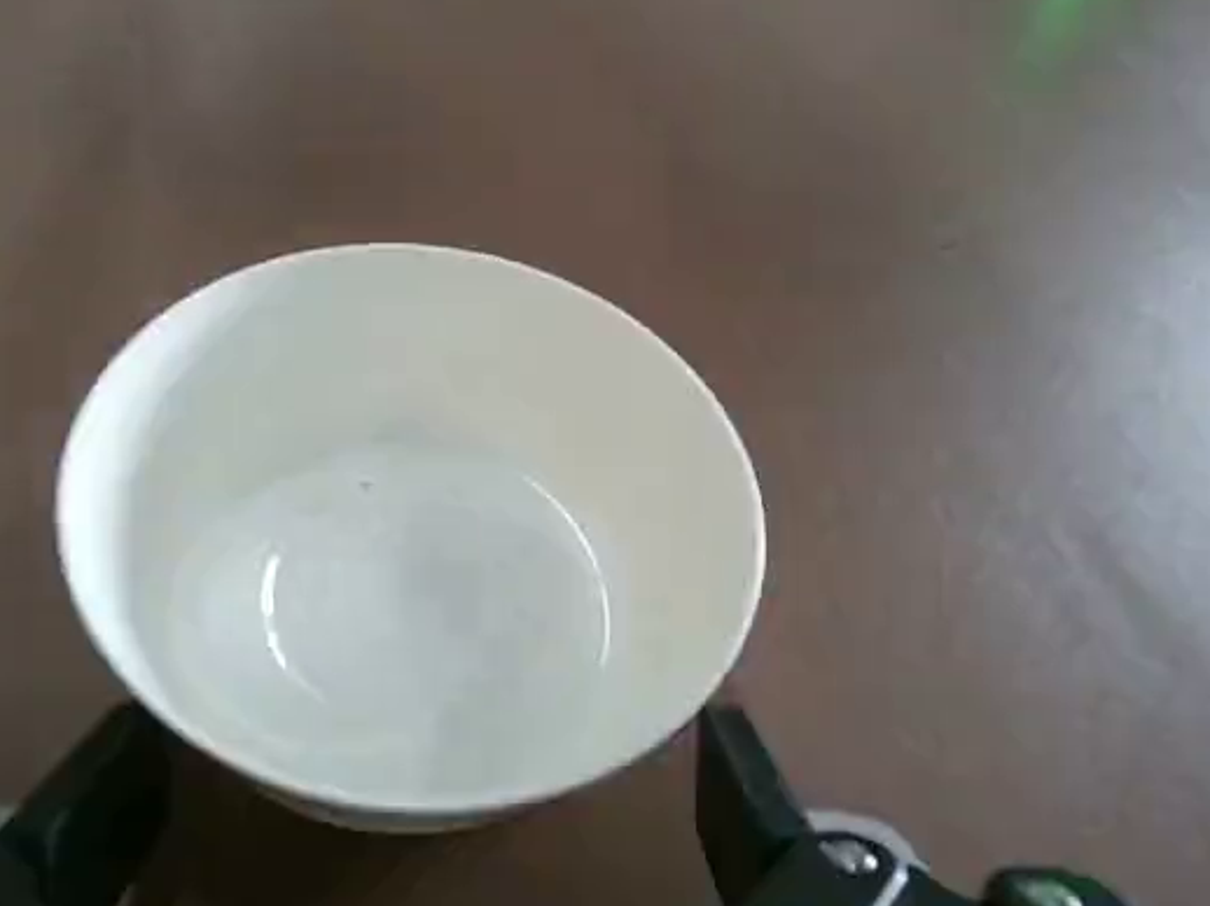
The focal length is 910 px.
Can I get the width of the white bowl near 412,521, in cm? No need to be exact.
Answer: 11 cm
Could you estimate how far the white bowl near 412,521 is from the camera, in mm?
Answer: 199 mm
